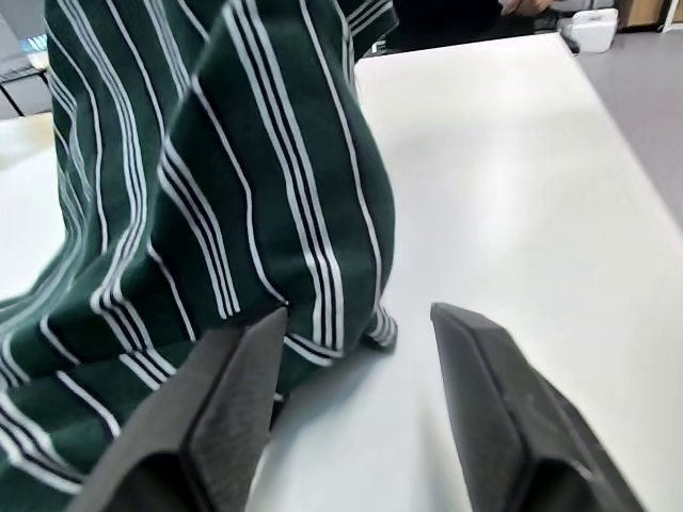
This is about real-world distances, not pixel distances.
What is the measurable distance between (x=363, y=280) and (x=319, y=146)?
0.05m

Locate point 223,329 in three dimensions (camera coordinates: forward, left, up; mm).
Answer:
(75, 29, -12)

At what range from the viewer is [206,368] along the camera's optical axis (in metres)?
0.07

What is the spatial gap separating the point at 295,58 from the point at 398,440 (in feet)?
0.43

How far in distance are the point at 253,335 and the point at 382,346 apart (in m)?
0.08

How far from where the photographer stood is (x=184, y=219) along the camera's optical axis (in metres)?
0.12

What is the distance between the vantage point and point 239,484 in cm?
6.9

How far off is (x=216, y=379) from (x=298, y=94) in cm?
8.6

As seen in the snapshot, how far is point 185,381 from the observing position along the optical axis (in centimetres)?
6.2

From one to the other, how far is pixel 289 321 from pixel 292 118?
0.07 meters

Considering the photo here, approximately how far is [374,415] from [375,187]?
84mm

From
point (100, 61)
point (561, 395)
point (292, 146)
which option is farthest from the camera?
point (100, 61)

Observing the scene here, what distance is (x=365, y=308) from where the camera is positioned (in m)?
0.12

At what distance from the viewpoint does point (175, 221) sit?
11.7 cm

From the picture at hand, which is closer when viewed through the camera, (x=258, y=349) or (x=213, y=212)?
(x=258, y=349)

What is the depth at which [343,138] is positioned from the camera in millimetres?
101

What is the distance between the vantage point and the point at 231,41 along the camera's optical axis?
9.7 centimetres

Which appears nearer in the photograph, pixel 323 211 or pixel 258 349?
pixel 258 349

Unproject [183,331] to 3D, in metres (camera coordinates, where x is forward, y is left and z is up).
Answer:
(0.123, 0.063, -0.020)

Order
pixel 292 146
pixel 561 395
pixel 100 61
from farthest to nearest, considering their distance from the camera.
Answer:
pixel 100 61, pixel 292 146, pixel 561 395

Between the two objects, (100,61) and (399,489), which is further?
(100,61)

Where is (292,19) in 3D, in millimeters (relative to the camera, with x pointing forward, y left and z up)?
(98, 17, 79)

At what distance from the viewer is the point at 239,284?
122 mm
